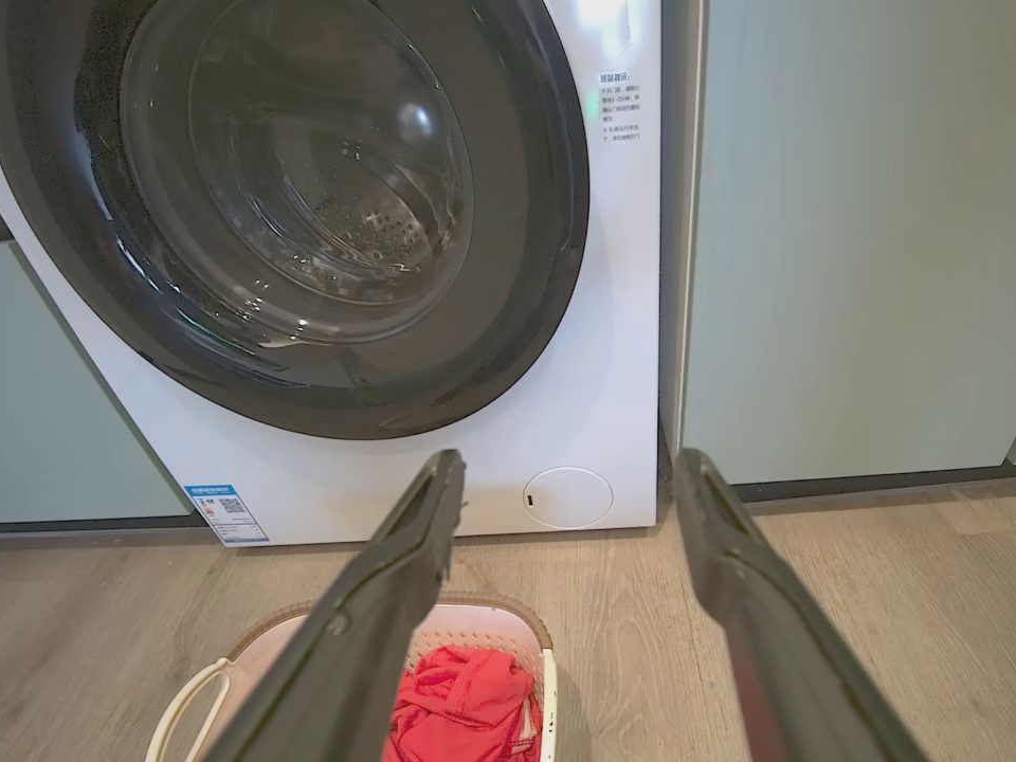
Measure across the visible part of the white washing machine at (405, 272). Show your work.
Actual span ≈ 59.5 cm
Opposite edges: (36, 272), (657, 272)
Apparent span = 657 − 36 = 621 px
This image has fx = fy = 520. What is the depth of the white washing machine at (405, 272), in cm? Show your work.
Distance = focal length × actual span ÷ apparent span = 520 × 59.5 ÷ 621 = 49.8 cm
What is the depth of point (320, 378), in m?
0.524
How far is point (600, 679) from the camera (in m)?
0.549
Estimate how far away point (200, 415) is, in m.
0.578
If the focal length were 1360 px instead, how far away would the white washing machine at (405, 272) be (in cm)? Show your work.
Distance = focal length × actual span ÷ apparent span = 1360 × 59.5 ÷ 621 = 130.3 cm
